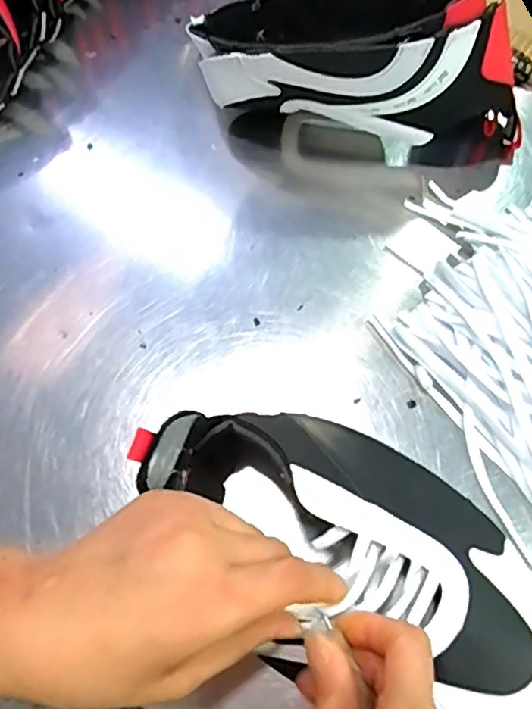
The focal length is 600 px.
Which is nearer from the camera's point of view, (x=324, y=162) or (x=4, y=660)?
(x=4, y=660)

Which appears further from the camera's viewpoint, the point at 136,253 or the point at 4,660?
the point at 136,253

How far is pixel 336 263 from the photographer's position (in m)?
0.409

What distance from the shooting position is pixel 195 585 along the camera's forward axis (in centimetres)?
23.0

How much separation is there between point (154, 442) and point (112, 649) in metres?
0.088

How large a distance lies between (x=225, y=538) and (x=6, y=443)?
19.0 cm

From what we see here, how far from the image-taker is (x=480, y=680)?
292 mm

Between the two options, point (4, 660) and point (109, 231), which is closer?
point (4, 660)

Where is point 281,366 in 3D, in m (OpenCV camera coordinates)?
(0.010, 0.008, 0.384)

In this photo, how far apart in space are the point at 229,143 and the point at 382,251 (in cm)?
14.6

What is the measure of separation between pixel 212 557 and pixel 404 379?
0.183 metres

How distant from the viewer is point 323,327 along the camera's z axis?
39.0cm

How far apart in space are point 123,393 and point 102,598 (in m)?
0.173

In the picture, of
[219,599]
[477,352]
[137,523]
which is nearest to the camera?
[219,599]

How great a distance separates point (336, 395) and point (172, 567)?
17.3 centimetres

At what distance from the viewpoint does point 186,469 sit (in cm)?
31.3

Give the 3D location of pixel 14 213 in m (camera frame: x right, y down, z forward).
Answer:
(-0.182, -0.102, 0.432)

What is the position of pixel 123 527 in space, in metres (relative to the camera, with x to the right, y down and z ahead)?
(-0.061, 0.073, 0.257)

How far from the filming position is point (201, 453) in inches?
12.42

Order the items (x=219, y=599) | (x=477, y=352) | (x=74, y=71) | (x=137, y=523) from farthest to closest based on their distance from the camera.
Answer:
(x=74, y=71) > (x=477, y=352) > (x=137, y=523) > (x=219, y=599)

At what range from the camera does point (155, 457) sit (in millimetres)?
286

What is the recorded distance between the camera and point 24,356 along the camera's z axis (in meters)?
0.395

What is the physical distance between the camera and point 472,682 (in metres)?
0.292
